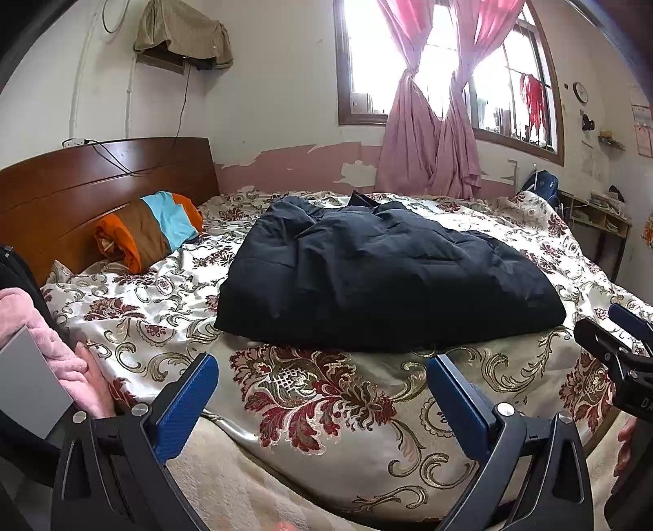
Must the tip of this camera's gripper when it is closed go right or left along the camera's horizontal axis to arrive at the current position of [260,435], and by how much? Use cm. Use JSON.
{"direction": "left", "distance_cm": 5.8}

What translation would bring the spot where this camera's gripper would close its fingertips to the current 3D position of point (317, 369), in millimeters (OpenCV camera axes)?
(-6, 62, 146)

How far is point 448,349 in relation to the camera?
0.305 meters

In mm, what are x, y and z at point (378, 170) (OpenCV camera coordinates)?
(336, -686, 1393)

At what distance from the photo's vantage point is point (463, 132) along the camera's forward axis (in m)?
1.148

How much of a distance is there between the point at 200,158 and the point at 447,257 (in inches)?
59.65

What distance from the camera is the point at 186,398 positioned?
0.256 ft

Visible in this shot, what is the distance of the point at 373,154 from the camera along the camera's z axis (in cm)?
136.1

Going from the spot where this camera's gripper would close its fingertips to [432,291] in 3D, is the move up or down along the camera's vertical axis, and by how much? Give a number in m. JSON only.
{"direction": "up", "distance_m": 0.027}

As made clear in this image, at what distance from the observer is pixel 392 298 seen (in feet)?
0.920

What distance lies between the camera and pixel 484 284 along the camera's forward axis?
0.274 m

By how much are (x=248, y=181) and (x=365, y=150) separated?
777 mm

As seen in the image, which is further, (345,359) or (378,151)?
(378,151)

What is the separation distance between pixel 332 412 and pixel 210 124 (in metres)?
1.807

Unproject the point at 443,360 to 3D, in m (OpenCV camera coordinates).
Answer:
(0.053, 0.033, 0.098)

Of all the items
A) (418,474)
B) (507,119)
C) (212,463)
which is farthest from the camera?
(507,119)

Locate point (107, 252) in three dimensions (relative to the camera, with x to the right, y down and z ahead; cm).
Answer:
(-73.8, -10.9, 62.6)

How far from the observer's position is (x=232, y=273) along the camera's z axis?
30.2 centimetres

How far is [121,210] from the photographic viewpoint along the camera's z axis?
653 mm

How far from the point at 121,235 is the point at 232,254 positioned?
39.5cm

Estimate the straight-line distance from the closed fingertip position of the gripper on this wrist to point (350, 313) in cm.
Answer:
15.5

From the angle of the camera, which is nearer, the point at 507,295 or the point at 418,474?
the point at 418,474

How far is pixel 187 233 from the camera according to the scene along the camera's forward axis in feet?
2.867

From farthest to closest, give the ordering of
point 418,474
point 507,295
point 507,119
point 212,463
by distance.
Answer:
1. point 507,119
2. point 507,295
3. point 418,474
4. point 212,463

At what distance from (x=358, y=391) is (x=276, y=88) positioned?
5.508 feet

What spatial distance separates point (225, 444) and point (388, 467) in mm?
160
